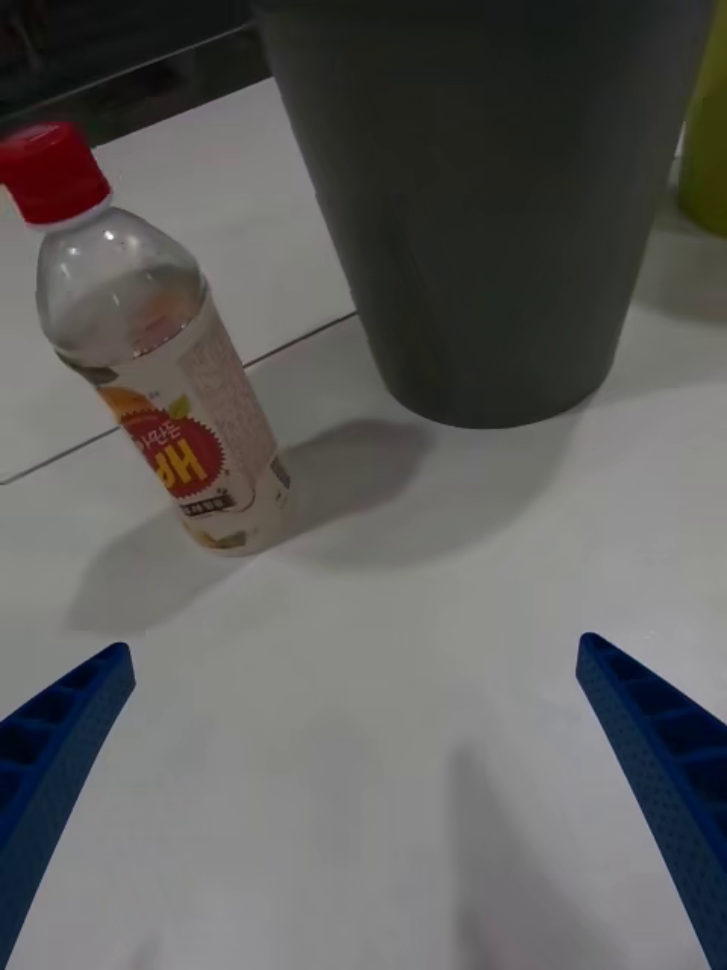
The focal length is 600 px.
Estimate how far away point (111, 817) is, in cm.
26.0
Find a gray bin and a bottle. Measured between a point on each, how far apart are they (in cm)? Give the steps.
Gray bin: pixel (483, 196), depth ≈ 23.3 cm
Bottle: pixel (159, 349), depth ≈ 22.8 cm
Gap in the image plane ≈ 14.0 cm
Depth gap = 23.3 − 22.8 = 0.5 cm
Distance = √(gap in the image plane² + depth gap²) = √(14.0² + 0.5²) = 14.0 cm
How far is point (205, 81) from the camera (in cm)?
300.6
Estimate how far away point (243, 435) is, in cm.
28.3
